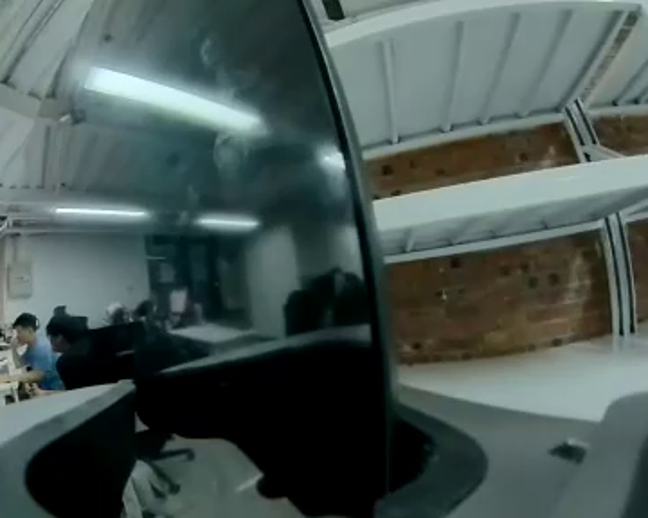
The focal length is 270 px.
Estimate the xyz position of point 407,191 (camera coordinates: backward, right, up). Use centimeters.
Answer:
(-107.9, 33.4, 25.9)

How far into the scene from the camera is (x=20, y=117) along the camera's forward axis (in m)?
0.960

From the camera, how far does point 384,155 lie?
1.092 meters

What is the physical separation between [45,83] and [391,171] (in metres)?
2.288

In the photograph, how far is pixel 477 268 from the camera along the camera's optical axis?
100.0 centimetres

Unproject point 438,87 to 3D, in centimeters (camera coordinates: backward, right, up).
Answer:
(-74.4, 36.8, 49.8)

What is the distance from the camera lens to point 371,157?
3.613 ft

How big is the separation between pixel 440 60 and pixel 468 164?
19.27 inches

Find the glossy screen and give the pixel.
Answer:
(240, 144)

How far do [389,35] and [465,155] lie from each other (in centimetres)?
66.1

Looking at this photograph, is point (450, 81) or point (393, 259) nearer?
point (450, 81)

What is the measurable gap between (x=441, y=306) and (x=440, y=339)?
11.8 cm

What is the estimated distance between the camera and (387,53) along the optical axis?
1.906ft

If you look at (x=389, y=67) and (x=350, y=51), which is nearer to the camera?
(x=350, y=51)

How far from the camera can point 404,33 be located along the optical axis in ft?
1.702

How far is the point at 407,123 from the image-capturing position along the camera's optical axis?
92.9 centimetres

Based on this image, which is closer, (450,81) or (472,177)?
(450,81)

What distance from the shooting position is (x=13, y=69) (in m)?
0.746
